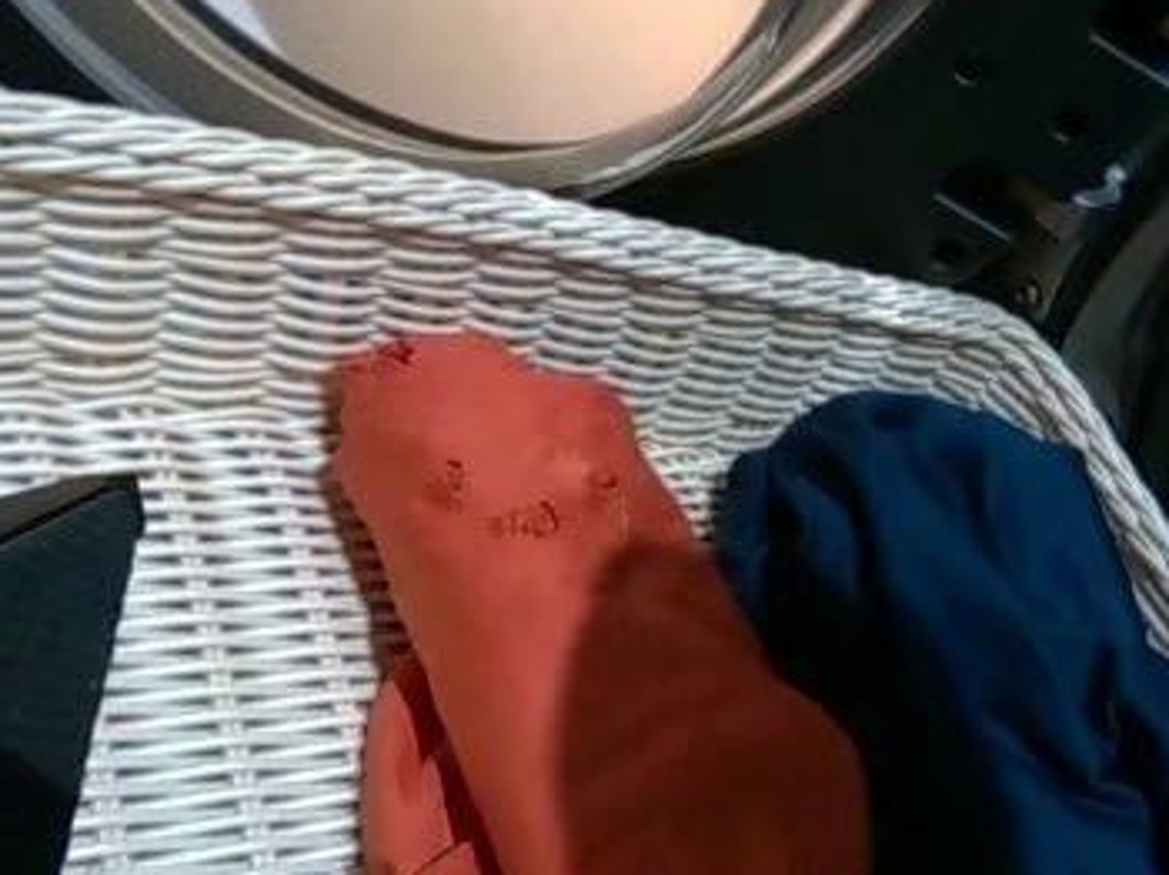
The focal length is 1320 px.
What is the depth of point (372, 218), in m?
0.28
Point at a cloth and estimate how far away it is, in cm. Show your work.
Pixel: (616, 829)
Endpoints: (369, 784), (845, 746)
Apparent span = √((845 - 369)² + (784 - 746)²) = 478 px
Real span ≈ 9.8 cm
Depth = focal length × real span / apparent span = 1320 × 9.8 / 478 = 27.1 cm
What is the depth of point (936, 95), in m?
0.36
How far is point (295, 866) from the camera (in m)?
0.25
